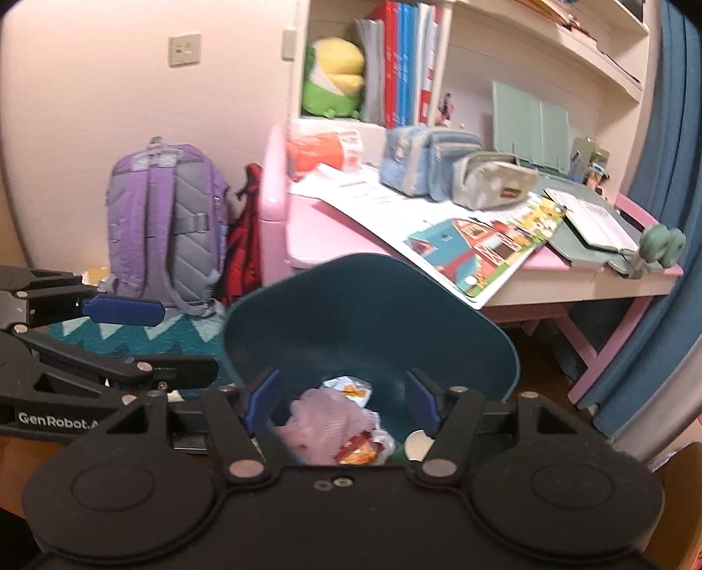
Taking the blue fabric pouch at pixel (420, 157) as the reference, how far behind it is the orange packet at pixel (316, 151) in depth in cm?
10.5 cm
Taking the colourful printed sheet at pixel (478, 249) as the reference, how far behind it is the grey pencil case at pixel (491, 179) in depth in cm?
5.7 cm
Taking the spot at pixel (367, 297) as the reference, how far behind it is the spot at pixel (413, 89) in depth in cm?
16.6 cm
Taking the spot at pixel (337, 204) as the reference, how far behind it is the spot at pixel (104, 336) in depth in cm?
24.2 cm
Can you tell how far the spot at pixel (190, 313) is from the camera in cm?
72.9 cm
What's the spatial distance between the blue fabric pouch at pixel (420, 157) and the spot at pixel (190, 313) in cm?
62.2 cm
the spot at pixel (613, 251) or the spot at pixel (566, 526) nearer to camera
the spot at pixel (566, 526)
Please give distance of the orange packet at pixel (316, 151) from the colourful printed sheet at pixel (478, 249). Use cm.
32.0 cm
